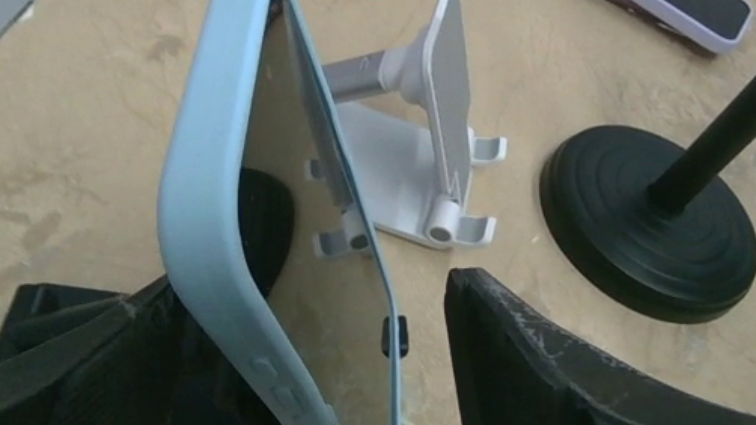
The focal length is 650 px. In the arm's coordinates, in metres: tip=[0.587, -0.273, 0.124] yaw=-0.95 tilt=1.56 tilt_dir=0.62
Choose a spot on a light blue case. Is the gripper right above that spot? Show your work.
Light blue case: pixel (201, 244)
Going straight down, the gripper lands at: (329, 284)
Error right in the image ≈ -0.024 m
Error up in the image ≈ -0.031 m (measured parallel to the ground, though from here the point appears above the landing spot)
Image right, in the arm's axes = (cos(yaw), sin(yaw)) = (cos(-0.95), sin(-0.95)) = (0.582, -0.813)
Image up, in the arm's axes = (-sin(yaw), cos(yaw)) = (0.813, 0.582)
Move = error right × image right + error up × image up = -0.024 × (0.582, -0.813) + (-0.031) × (0.813, 0.582) = (-0.039, 0.001) m
New position = tip + move = (0.587, -0.273) + (-0.039, 0.001) = (0.548, -0.272) m
Distance to move = √((-0.039)² + 0.001²) = 0.039 m
Lined up (within 0.02 m)? 0.039 ≥ 0.02, so no
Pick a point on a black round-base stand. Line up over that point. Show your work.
Black round-base stand: pixel (666, 259)
Going straight down, the gripper lands at: (329, 284)
Error right in the image ≈ 0.168 m
Error up in the image ≈ 0.089 m
Image right, in the arm's axes = (cos(yaw), sin(yaw)) = (cos(-0.95), sin(-0.95)) = (0.582, -0.813)
Image up, in the arm's axes = (-sin(yaw), cos(yaw)) = (0.813, 0.582)
Move = error right × image right + error up × image up = 0.168 × (0.582, -0.813) + 0.089 × (0.813, 0.582) = (0.170, -0.085) m
New position = tip + move = (0.587, -0.273) + (0.170, -0.085) = (0.757, -0.358) m
Distance to move = √(0.170² + (-0.085)²) = 0.190 m
Lined up before the move (within 0.02 m)? 0.190 ≥ 0.02, so no
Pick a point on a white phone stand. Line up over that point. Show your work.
White phone stand: pixel (413, 162)
Going straight down, the gripper lands at: (329, 284)
Error right in the image ≈ 0.049 m
Error up in the image ≈ 0.129 m
Image right, in the arm's axes = (cos(yaw), sin(yaw)) = (cos(-0.95), sin(-0.95)) = (0.582, -0.813)
Image up, in the arm's axes = (-sin(yaw), cos(yaw)) = (0.813, 0.582)
Move = error right × image right + error up × image up = 0.049 × (0.582, -0.813) + 0.129 × (0.813, 0.582) = (0.133, 0.035) m
New position = tip + move = (0.587, -0.273) + (0.133, 0.035) = (0.720, -0.238) m
Distance to move = √(0.133² + 0.035²) = 0.138 m
Lined up before the move (within 0.02 m)? 0.138 ≥ 0.02, so no
